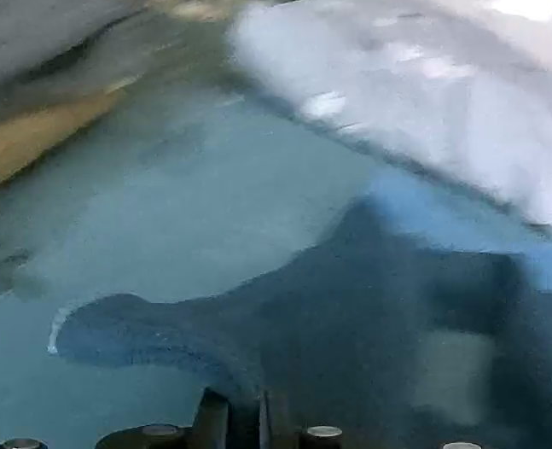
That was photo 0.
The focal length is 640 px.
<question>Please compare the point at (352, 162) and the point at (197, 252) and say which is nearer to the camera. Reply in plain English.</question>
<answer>The point at (197, 252) is closest.</answer>
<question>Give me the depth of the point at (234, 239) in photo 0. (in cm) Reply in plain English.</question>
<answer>42.0 cm, roughly.</answer>
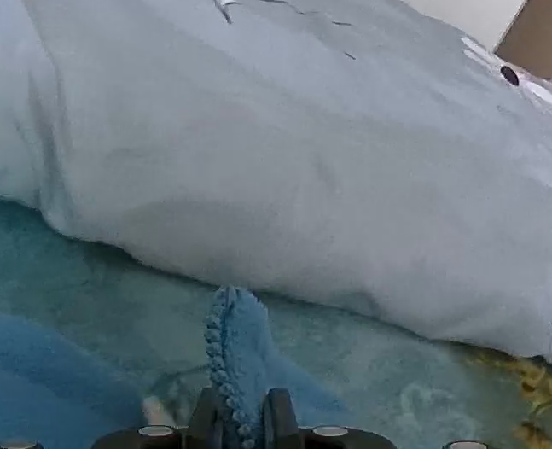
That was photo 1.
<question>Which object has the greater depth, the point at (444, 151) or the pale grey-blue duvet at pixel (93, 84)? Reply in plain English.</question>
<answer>Looks like the point at (444, 151).</answer>
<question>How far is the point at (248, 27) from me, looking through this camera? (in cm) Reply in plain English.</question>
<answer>It's roughly 40.7 cm from the lens.</answer>
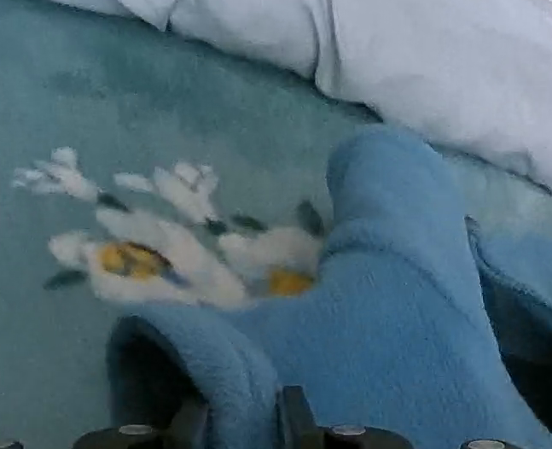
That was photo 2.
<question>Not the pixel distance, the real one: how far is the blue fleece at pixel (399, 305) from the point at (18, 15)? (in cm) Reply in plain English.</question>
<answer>Around 24.9 cm.</answer>
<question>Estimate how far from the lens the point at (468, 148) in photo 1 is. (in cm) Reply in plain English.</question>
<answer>Depth: 48.4 cm.</answer>
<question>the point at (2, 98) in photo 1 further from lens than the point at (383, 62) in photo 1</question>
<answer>No</answer>
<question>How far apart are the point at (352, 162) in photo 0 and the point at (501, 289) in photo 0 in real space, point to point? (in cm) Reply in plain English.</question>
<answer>My estimate is 24.0 cm.</answer>
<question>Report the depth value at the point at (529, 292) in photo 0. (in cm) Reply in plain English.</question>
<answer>Its depth is about 39.8 cm.</answer>
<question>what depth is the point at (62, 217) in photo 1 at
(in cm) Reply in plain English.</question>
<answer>About 27.0 cm from the camera.</answer>
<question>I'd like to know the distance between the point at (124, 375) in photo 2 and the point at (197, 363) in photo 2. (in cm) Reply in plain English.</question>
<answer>They're about 4.6 cm apart.</answer>
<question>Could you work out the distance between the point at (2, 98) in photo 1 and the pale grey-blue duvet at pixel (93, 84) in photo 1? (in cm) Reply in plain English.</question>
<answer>Roughly 4.3 cm in a straight line.</answer>
